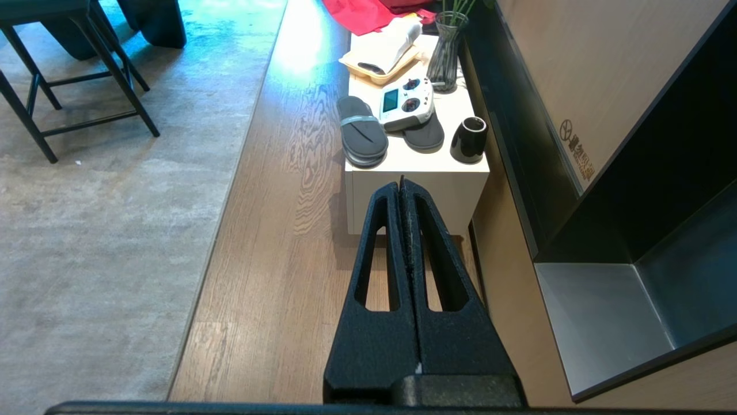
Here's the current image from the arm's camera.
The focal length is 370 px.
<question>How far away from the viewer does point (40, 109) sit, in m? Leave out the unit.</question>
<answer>1.71</answer>
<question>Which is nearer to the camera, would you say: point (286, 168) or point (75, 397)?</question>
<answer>point (75, 397)</answer>
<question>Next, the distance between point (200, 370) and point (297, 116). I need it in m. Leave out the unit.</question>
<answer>1.12</answer>
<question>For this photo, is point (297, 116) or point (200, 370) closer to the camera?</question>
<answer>point (200, 370)</answer>
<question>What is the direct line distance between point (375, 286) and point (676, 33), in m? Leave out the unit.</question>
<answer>0.96</answer>
